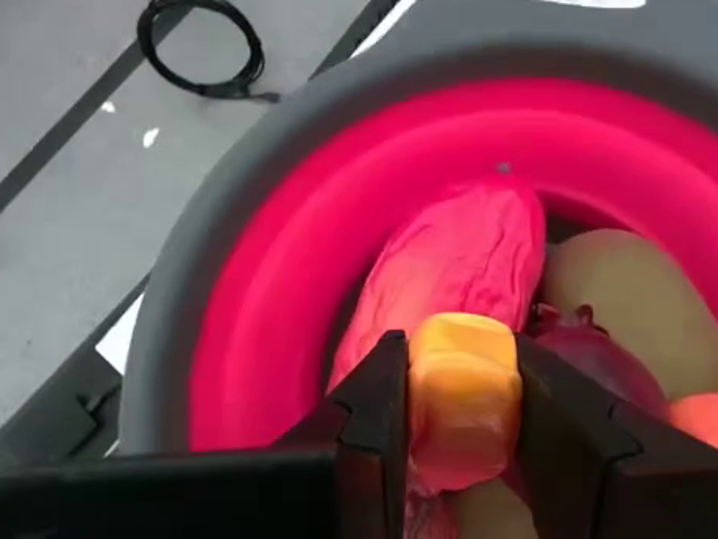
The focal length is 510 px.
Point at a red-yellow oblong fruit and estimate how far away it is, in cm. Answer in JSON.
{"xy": [445, 266], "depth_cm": 15.1}
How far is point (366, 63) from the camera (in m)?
0.145
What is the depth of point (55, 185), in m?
1.419
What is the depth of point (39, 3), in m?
1.595
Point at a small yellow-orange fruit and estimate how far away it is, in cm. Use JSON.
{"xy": [461, 386], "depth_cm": 8.8}
